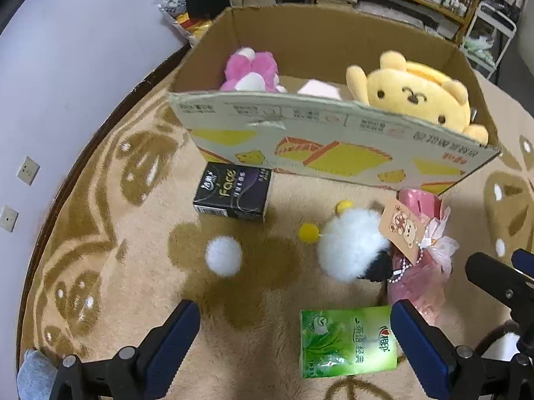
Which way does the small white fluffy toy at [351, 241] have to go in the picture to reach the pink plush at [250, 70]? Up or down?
up
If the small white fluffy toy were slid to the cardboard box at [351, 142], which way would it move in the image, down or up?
up
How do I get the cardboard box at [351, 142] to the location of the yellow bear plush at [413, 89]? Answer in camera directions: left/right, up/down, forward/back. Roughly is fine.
right: 4 cm, up: 4 cm and back: 3 cm
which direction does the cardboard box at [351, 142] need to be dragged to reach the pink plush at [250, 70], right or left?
left
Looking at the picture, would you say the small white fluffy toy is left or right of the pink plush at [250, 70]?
right
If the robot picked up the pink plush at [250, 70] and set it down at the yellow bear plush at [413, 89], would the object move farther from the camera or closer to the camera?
closer
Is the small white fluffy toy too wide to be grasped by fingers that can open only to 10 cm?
no
